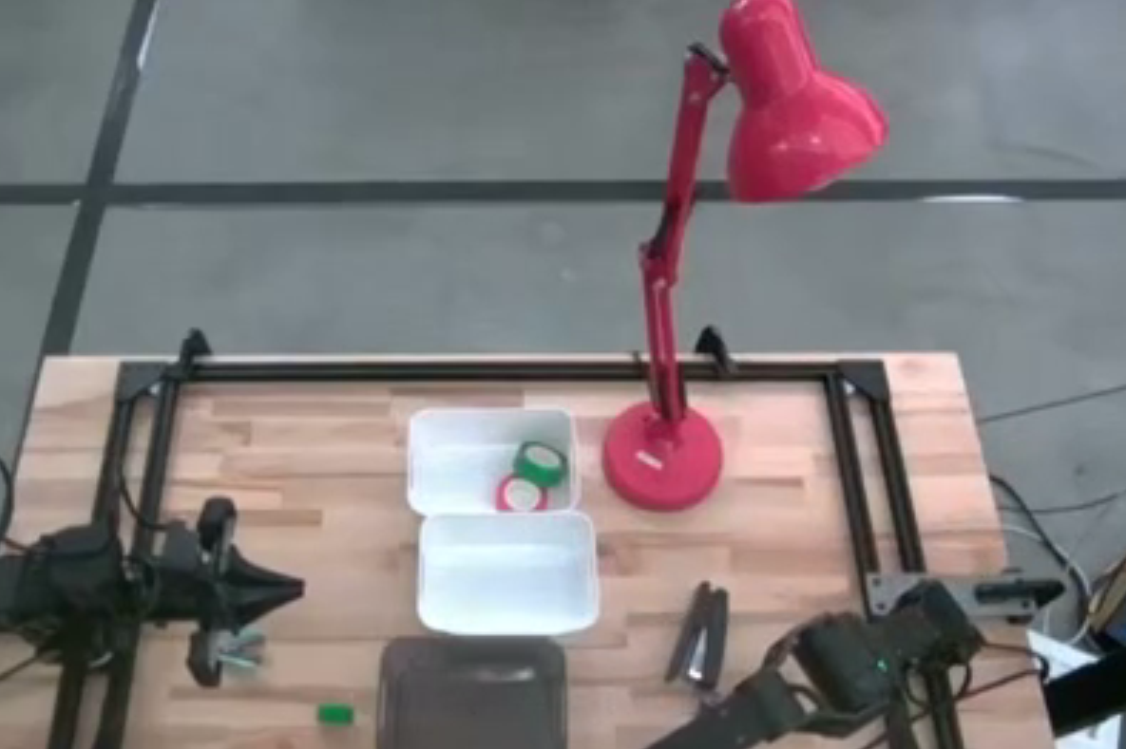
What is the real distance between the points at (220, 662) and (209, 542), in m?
0.123
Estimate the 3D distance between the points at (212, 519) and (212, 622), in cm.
10.5
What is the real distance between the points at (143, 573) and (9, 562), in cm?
12.8
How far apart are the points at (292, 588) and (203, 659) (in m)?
0.117
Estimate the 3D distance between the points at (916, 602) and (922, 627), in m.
0.057
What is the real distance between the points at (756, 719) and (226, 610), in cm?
47.8
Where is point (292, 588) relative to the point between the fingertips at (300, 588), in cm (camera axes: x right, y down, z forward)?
-0.9, 0.0, 0.4
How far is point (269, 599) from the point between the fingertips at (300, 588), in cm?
3.3
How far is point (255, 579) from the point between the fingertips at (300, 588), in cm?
4.5
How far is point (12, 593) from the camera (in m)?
0.851
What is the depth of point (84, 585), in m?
0.785
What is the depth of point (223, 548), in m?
0.912
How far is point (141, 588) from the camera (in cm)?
85.7
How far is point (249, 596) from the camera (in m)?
0.871
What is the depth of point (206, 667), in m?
0.815
